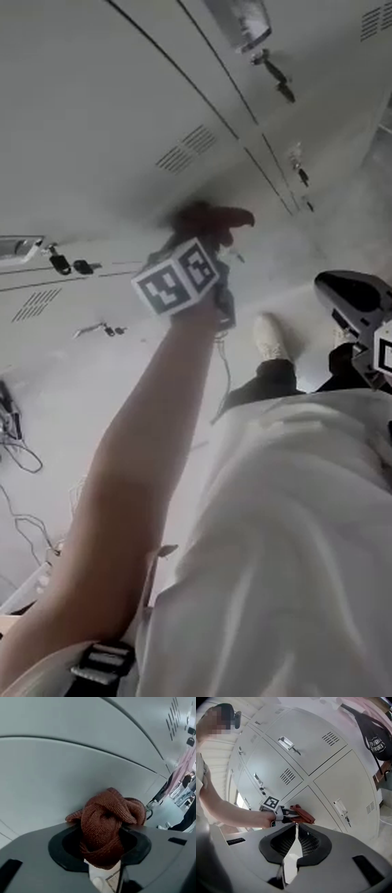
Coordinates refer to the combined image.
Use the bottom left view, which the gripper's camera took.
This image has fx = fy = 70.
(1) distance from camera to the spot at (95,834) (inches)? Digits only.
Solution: 3.5
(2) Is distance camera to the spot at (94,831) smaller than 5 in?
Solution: Yes.
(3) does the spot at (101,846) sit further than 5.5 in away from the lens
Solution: No.
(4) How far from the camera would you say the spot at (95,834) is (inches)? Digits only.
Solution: 3.5
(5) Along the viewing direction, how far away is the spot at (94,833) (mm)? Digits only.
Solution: 88
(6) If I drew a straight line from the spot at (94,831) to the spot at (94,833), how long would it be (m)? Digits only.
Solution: 0.004
